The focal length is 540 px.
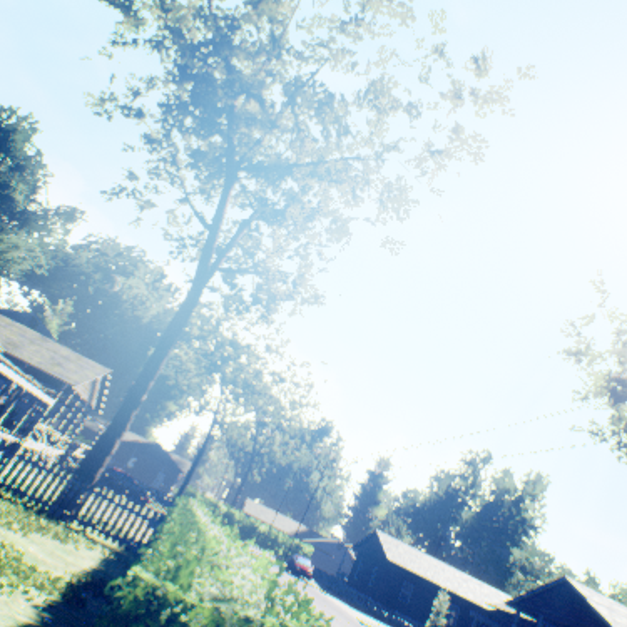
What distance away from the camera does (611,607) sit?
2952 centimetres

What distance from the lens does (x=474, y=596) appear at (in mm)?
53124

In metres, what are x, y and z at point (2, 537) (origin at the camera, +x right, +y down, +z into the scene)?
(-6.07, 4.30, 12.36)

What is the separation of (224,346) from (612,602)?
44.5 m

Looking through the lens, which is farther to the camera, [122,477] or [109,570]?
[122,477]

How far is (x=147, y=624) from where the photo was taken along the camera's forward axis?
336cm

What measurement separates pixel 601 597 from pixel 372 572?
28.2m

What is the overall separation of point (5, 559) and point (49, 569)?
128 cm

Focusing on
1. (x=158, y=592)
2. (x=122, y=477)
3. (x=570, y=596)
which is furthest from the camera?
(x=122, y=477)

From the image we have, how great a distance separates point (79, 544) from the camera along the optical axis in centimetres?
1582

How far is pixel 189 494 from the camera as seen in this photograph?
269 feet

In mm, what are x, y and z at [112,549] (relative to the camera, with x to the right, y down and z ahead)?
(-5644, 6658, 17665)

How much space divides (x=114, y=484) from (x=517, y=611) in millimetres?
30851

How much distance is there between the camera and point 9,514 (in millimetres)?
14799

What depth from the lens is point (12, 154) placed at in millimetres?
65971

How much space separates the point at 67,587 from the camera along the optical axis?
1080 cm

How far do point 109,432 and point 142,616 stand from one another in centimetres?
1685

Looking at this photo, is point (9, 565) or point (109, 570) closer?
point (9, 565)

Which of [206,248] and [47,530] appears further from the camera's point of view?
[206,248]

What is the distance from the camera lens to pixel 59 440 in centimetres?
3989

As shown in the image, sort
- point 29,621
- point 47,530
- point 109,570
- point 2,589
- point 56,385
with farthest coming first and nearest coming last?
point 56,385 → point 47,530 → point 109,570 → point 2,589 → point 29,621

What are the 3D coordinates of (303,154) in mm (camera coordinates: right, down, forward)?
(-273, -6725, 21613)

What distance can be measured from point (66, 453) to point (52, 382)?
7.45 m
